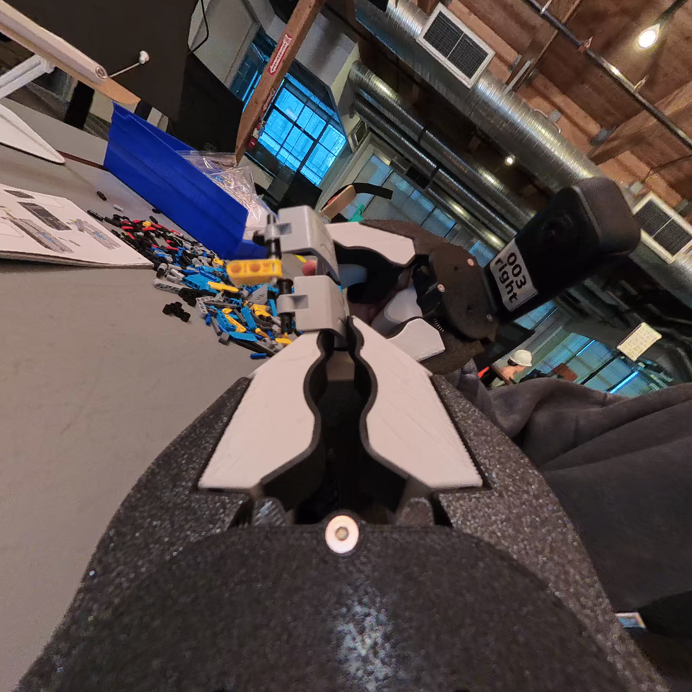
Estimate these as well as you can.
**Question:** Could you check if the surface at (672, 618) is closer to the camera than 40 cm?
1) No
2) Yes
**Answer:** 2

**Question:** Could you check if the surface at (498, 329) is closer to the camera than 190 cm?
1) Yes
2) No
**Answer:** 1

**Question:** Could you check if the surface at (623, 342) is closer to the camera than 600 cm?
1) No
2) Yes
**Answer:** 2

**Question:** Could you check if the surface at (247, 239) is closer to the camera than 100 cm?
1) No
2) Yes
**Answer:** 2

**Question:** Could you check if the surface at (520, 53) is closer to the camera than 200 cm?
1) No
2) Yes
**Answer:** 1

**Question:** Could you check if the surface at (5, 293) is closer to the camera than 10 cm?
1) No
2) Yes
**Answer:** 1

